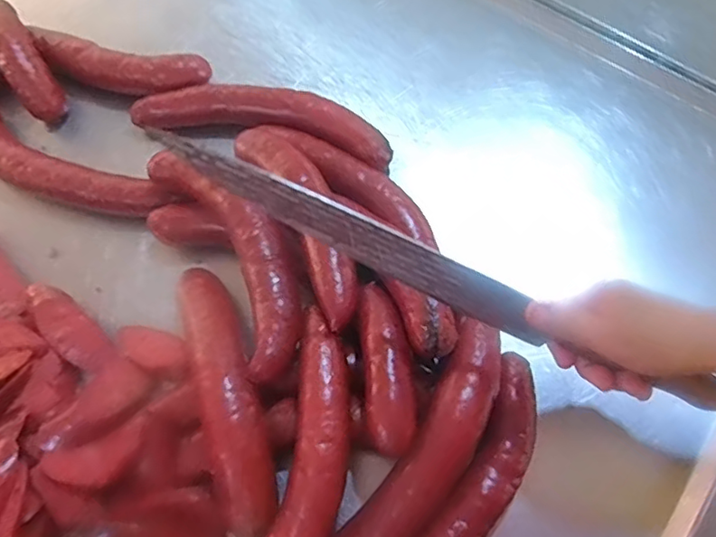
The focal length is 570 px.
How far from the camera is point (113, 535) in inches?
15.80

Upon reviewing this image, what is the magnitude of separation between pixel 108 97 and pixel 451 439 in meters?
0.51

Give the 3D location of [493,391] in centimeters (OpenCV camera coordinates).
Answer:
(10.1, 9.2, 41.2)

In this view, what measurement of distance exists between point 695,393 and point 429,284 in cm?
19.5

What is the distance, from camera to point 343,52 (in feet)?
2.07

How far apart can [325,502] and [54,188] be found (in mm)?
382

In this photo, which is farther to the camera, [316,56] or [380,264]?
[316,56]

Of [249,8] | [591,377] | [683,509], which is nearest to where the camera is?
[591,377]

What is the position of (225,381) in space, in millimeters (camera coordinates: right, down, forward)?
(-93, 81, 420)

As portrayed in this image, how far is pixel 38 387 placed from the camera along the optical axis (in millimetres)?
474

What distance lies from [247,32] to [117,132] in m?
0.18

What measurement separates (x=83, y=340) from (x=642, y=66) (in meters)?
0.60

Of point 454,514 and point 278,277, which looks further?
point 278,277

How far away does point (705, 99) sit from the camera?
552 millimetres

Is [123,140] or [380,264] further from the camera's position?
[123,140]

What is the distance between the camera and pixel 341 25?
0.65m

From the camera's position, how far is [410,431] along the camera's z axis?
0.40 metres

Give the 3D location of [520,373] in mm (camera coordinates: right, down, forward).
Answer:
(128, 83, 436)

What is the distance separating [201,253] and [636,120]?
0.46m

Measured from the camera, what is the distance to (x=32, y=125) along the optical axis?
0.64m

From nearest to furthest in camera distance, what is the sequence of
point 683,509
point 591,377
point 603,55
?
point 591,377 < point 683,509 < point 603,55

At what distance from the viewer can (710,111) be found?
0.55 metres

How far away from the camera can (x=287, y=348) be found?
0.43m
